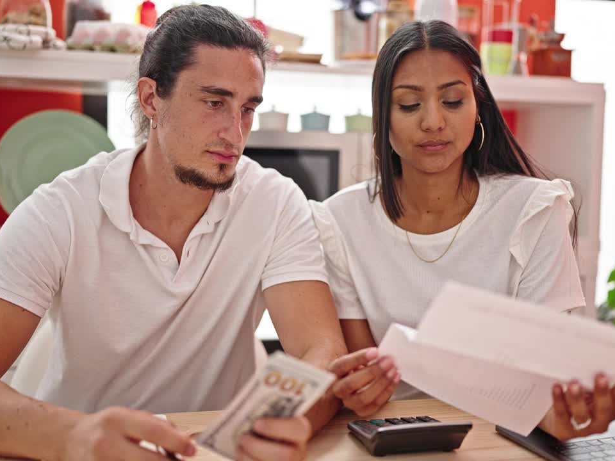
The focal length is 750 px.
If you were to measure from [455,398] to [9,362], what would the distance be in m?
0.79

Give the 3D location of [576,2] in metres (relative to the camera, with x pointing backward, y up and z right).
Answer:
(-3.50, 1.07, 1.27)

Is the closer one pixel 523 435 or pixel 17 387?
pixel 523 435

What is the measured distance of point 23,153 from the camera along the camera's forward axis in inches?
99.0

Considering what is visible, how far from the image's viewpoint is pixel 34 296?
1.40m

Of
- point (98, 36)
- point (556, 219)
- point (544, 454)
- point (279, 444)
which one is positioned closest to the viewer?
point (279, 444)

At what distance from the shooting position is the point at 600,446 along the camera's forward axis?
1156 mm

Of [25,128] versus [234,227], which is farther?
[25,128]

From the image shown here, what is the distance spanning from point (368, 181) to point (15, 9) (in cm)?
137

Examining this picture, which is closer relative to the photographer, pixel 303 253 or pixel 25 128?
pixel 303 253

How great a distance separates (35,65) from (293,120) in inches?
43.6

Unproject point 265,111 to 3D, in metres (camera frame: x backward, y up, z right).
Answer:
(-2.74, 0.43, -0.15)

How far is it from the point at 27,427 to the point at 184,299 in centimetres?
52

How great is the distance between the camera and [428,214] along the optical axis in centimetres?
170

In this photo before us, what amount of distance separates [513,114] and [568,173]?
1.45 ft

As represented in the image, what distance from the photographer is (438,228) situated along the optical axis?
1.68 meters

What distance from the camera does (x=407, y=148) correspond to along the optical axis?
1605 millimetres

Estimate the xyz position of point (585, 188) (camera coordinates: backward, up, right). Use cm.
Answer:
(-291, 16, 109)

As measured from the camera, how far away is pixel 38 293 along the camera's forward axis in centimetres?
142

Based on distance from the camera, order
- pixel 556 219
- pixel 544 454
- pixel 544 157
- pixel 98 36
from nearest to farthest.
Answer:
pixel 544 454 → pixel 556 219 → pixel 98 36 → pixel 544 157

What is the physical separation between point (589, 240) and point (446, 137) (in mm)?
1563

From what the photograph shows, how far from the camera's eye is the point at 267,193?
167 centimetres

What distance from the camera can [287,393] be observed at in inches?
33.8
